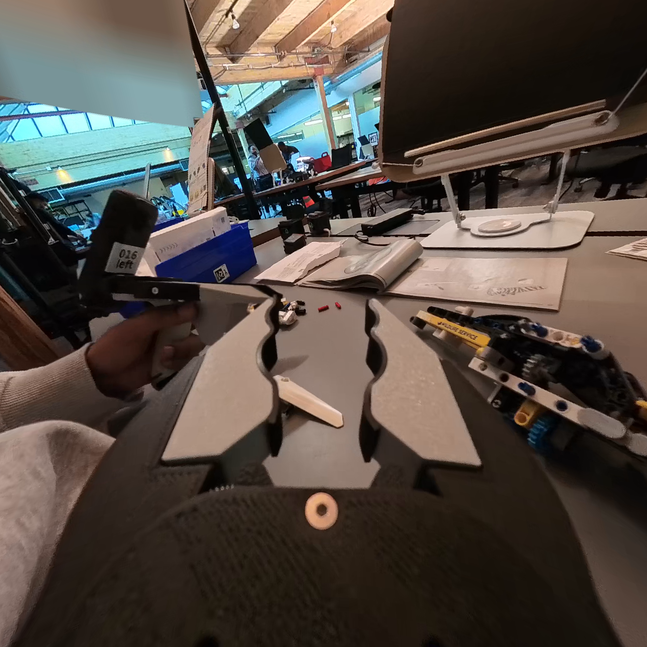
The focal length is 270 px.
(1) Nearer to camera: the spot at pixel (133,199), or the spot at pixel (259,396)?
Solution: the spot at pixel (259,396)
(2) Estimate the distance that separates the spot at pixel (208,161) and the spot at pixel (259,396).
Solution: 140.3 cm
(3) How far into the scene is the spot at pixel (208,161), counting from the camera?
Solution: 117.8 cm
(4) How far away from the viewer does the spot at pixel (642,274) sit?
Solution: 27.6 cm
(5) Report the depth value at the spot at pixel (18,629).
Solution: 10.0 cm
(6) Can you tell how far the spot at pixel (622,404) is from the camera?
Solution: 12.2 cm
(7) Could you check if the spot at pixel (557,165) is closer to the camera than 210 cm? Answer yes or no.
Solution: no
